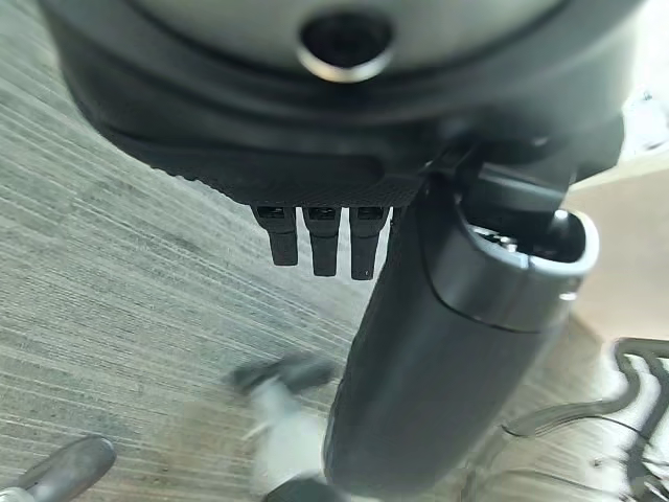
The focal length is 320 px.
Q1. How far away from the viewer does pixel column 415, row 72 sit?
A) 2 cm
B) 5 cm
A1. B

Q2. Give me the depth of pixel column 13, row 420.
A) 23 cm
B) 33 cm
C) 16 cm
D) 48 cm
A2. D

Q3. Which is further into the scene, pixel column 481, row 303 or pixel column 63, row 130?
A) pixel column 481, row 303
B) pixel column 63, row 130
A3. B

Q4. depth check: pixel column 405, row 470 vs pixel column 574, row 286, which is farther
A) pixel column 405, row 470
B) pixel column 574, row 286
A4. A

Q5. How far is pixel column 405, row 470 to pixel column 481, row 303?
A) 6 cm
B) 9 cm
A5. A

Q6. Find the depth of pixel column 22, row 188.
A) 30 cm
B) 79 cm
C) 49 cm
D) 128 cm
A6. C

